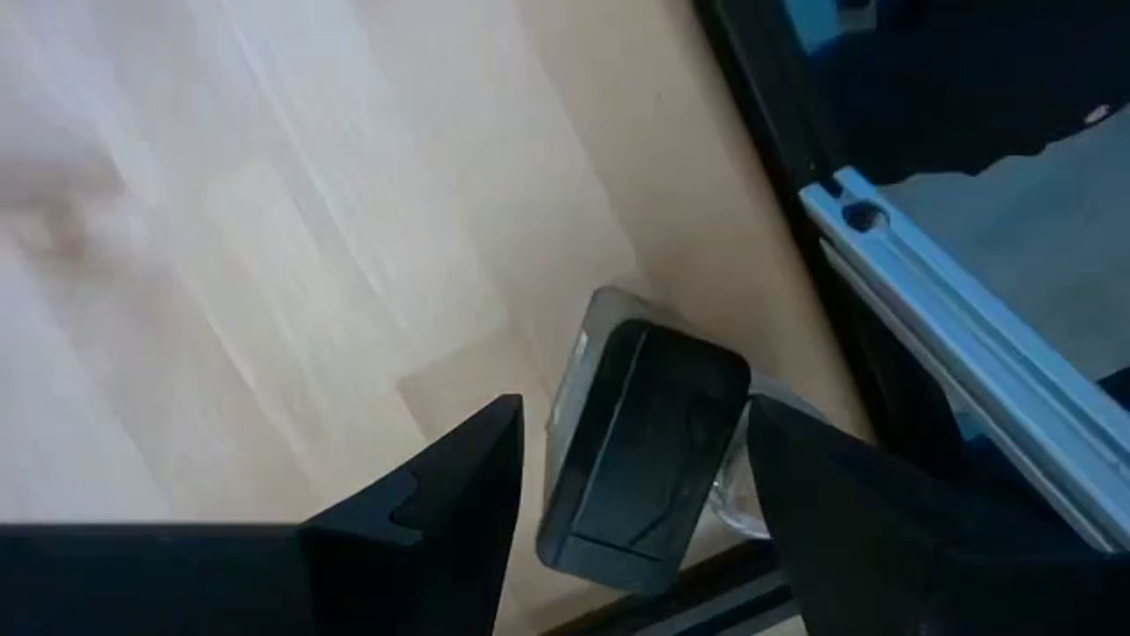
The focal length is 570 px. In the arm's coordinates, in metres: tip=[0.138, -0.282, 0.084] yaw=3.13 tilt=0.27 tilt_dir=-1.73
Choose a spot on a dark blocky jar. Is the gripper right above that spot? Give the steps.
Dark blocky jar: pixel (638, 454)
Spot straight below the gripper: (616, 410)
Error right in the picture ~ 0.005 m
Error up in the picture ~ -0.009 m
Picture right, in the arm's axes = (cos(yaw), sin(yaw)) = (cos(3.13), sin(3.13)) = (-1.000, 0.012)
Picture up, in the arm's axes = (-sin(yaw), cos(yaw)) = (-0.012, -1.000)
Move = error right * picture right + error up * picture up = 0.005 * (-1.000, 0.012) + (-0.009) * (-0.012, -1.000) = (-0.005, 0.009) m
New position = tip + move = (0.138, -0.282) + (-0.005, 0.009) = (0.133, -0.273) m
Distance to move = sqrt((-0.005)**2 + 0.009**2) = 0.010 m
Lined up (within 0.02 m)? 0.010 < 0.02, so yes
